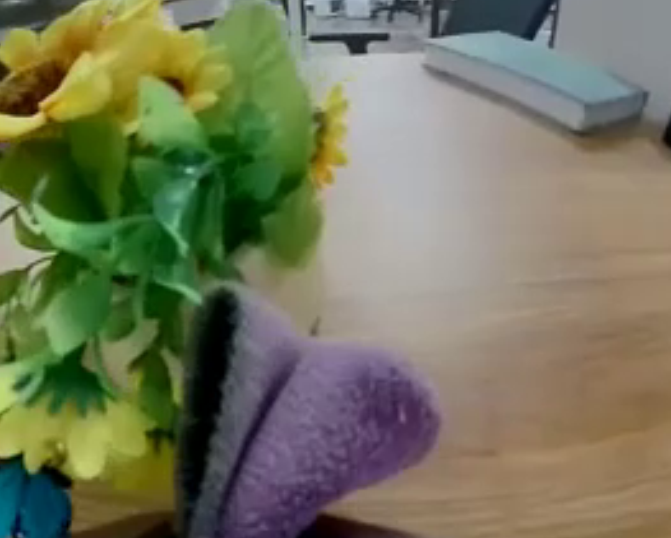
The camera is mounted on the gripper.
- what depth is the point at <473, 21> at
In cm, please. Tell me briefly.
- Looks like 89.3 cm.
- Pick the farther one: the point at <480, 177> or the point at <276, 363>. Tell me briefly.
- The point at <480, 177> is further away.
- Determine whether the point at <463, 513> is positioned farther from the camera than the point at <508, 386>.
- No.
- How far is the point at <514, 447> from me, looking through this camera, in cm? Tell me briefly.
- About 16.3 cm.
- How far does the point at <383, 93> lie from the point of view of this shot, in cm? Tell me briefly.
- It's 45.3 cm away.
- The point at <514, 447> to the point at <473, 21>, how far, in cm? Tell me briefly.
- About 103.6 cm.
- How distant is the point at <508, 386> from the point at <276, 363>, in cm? Tell me briefly.
- Best guess: 14.5 cm.
- Q: distance between the point at <480, 177> and the point at <383, 93>, in cm? Tell me briefly.
- I'd say 19.7 cm.
